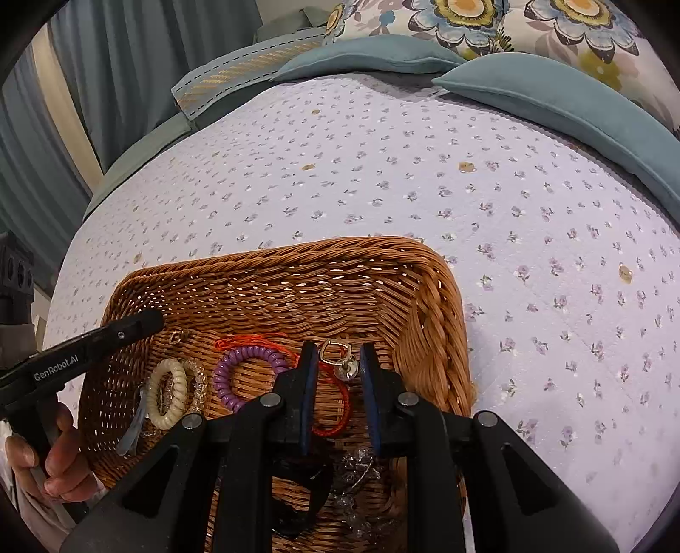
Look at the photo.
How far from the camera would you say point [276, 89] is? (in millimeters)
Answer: The camera is 677 mm from point [276, 89].
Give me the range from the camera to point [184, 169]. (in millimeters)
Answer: It's about 470 mm away.
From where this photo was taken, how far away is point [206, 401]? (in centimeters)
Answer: Close to 15.2 cm.
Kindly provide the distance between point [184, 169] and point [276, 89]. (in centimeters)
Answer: I get 46.5 cm.
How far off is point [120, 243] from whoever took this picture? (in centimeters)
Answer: It's 36.6 cm away.
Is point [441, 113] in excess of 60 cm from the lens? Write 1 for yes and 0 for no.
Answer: 0
